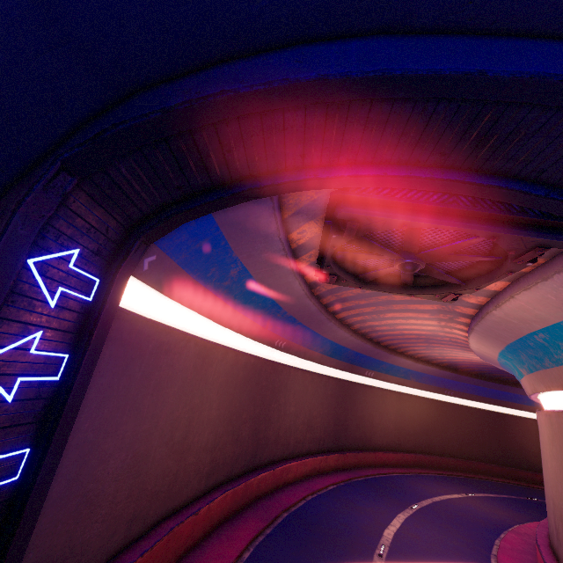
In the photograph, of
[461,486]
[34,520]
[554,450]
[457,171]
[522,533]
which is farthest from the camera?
[461,486]

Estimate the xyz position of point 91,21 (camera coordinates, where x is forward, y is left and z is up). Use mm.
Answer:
(3217, 2166, 2971)

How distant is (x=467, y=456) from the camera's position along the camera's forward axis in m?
35.5

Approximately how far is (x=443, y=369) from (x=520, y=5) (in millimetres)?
36597

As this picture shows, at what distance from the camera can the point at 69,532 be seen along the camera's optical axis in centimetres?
625

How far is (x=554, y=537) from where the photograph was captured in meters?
13.2

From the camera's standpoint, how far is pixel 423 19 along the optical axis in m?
4.04

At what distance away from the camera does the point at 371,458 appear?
2844 cm

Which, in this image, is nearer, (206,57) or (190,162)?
(206,57)

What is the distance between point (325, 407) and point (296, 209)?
21679mm

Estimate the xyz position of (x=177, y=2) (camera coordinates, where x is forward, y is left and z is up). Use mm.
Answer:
(3391, 1256, 3364)

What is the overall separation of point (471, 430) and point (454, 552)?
89.8 ft

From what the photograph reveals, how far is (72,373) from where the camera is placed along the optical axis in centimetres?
487

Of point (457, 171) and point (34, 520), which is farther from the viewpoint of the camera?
point (457, 171)

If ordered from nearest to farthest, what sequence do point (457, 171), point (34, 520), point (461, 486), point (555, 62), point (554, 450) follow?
point (555, 62) < point (34, 520) < point (457, 171) < point (554, 450) < point (461, 486)

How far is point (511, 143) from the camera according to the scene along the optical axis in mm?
5109

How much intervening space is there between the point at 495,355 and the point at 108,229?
2089 cm

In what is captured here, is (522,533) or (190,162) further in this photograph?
(522,533)

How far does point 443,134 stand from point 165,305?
8.60m

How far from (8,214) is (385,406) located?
3559 centimetres

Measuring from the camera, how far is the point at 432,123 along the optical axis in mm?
5008

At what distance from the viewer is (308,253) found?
11.4 m

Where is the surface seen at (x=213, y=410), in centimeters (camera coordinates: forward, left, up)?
(1265, 306, -579)
